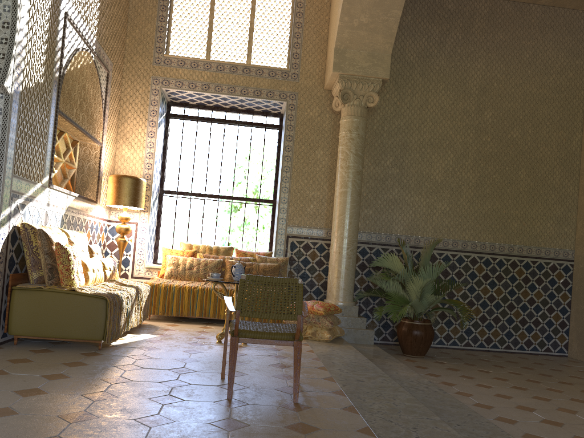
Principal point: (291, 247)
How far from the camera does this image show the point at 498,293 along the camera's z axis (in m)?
11.9

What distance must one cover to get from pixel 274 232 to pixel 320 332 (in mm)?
3653

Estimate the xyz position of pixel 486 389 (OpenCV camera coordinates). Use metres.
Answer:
(3.02, 2.21, 7.82)

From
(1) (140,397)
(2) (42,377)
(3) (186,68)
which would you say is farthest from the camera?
(3) (186,68)

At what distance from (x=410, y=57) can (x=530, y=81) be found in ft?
9.70

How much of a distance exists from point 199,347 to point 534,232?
28.4 ft

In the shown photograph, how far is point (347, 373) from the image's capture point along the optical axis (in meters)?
6.43

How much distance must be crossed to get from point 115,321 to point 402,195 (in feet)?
23.9

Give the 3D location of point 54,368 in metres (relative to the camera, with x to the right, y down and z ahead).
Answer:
(-2.57, 1.32, 5.47)

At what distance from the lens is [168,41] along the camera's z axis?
11501 millimetres

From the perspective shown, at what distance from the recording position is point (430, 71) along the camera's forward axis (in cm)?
1182

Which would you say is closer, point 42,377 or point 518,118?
point 42,377

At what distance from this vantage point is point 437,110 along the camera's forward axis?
11.8 meters

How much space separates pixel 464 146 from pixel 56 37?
8.76m

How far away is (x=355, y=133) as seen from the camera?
420 inches

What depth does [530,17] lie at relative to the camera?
476 inches

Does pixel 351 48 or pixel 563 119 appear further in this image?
pixel 563 119

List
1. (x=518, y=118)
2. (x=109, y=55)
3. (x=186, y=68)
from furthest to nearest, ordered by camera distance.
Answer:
(x=518, y=118) → (x=186, y=68) → (x=109, y=55)

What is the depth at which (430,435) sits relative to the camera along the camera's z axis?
4272 mm

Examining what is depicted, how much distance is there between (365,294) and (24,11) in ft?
25.3

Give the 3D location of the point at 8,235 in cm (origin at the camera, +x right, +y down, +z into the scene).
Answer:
(-360, -14, 642)

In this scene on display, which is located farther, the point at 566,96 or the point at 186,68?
the point at 566,96

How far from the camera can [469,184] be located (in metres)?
11.9
